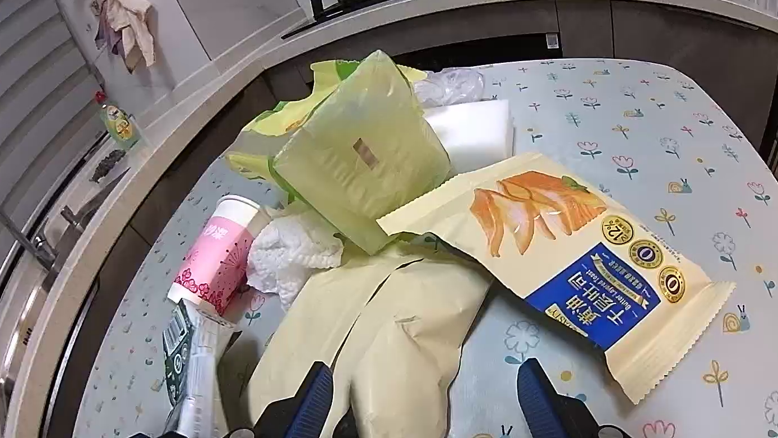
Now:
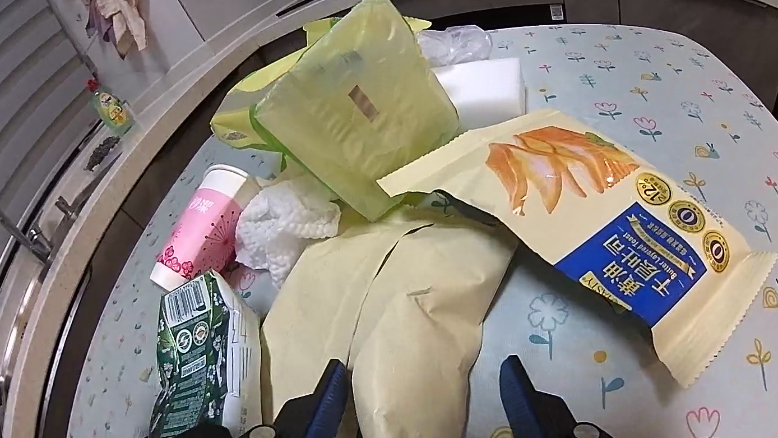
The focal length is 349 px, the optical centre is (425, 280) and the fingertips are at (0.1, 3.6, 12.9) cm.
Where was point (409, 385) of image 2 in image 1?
[394, 397]
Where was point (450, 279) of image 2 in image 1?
[433, 308]
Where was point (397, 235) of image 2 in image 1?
[391, 268]
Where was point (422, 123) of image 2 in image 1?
[416, 169]
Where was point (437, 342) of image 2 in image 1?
[420, 361]
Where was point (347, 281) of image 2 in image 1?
[345, 308]
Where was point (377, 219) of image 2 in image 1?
[375, 253]
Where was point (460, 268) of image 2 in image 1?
[443, 299]
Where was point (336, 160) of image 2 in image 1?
[340, 202]
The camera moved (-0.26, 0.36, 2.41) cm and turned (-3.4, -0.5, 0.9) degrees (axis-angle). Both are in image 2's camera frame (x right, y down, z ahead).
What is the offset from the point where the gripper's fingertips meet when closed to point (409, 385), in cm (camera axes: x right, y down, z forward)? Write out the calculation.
In image 1: (394, 397)
Lens distortion: too large to triangulate
Depth by eye ≈ 10.5 cm
Right of the camera = (x − centre x) × depth ÷ focal length = (409 − 425) × 10.5 ÷ 349 = -0.5 cm
Down from the camera = (y − centre y) × depth ÷ focal length = (385 − 280) × 10.5 ÷ 349 = 3.2 cm
From the fingertips = (right, down, depth) − fingertips = (-0.5, 3.2, 10.5) − (0.1, 3.6, 12.9) = (-0.6, -0.4, -2.4) cm
Would the fingertips close on that exact spot? maybe
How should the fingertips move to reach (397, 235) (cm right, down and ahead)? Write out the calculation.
In image 1: (391, 268)
Lens distortion: small
Without the rotation = (391, 268) rotated by (3.4, 0.5, -0.9) degrees = (394, 248)
Disparity in y = 248 − 235 = 13 px
Pixels from centre = 248 − 280 = -32 px
Depth = (focal length × move down − pixels from centre × move ahead) ÷ disparity = (349 × 0.36 − (-32) × 2.41) ÷ 13 = (125.64 − (-77.12)) ÷ 13 = 202.76 ÷ 13 = 15.6 cm
Right of the camera = (x − centre x) × depth ÷ focal length = (397 − 425) × 15.6 ÷ 349 = -1.3 cm
Down from the camera = (y − centre y) × depth ÷ focal length = (235 − 280) × 15.6 ÷ 349 = -2.0 cm
From the fingertips = (right, down, depth) − fingertips = (-1.3, -2.0, 15.6) − (0.1, 3.6, 12.9) = (-1.4, -5.6, 2.7) cm
Would the fingertips close on that exact spot? no
